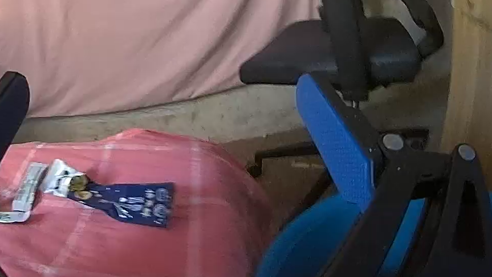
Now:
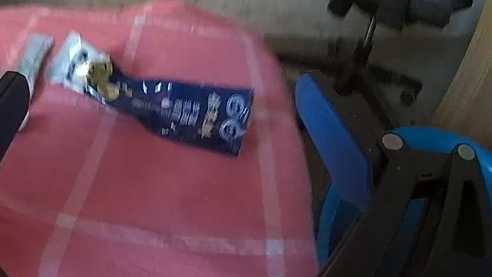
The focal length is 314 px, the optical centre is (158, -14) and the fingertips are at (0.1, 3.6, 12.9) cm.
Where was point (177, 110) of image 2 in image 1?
[130, 203]
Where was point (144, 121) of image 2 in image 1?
[108, 211]
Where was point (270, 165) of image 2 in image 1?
[198, 233]
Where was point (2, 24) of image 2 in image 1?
[9, 156]
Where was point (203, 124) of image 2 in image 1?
[144, 209]
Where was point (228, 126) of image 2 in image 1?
[158, 208]
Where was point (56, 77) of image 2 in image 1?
[48, 189]
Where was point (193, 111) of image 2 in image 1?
[140, 202]
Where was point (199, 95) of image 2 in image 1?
[141, 191]
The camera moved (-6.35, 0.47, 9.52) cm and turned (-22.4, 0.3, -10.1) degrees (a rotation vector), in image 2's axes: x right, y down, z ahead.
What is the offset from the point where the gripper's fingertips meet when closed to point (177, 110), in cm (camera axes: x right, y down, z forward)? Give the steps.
In image 1: (130, 203)
Lens distortion: too large to triangulate
Depth by eye ≈ 18.5 cm
Right of the camera ≈ 1.2 cm
Down from the camera ≈ 7.8 cm
Offset = (right, down, depth) - fingertips = (1.2, 7.8, 18.5) - (0.1, 3.6, 12.9) = (1.1, 4.2, 5.6) cm
Would closing now pinch that exact spot? no
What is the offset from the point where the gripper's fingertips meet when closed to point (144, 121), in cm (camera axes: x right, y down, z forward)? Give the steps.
In image 1: (108, 211)
Lens distortion: too large to triangulate
Depth by eye ≈ 19.2 cm
Right of the camera ≈ -1.0 cm
Down from the camera ≈ 8.8 cm
Offset = (right, down, depth) - fingertips = (-1.0, 8.8, 19.2) - (0.1, 3.6, 12.9) = (-1.1, 5.2, 6.3) cm
Would closing now pinch that exact spot? no
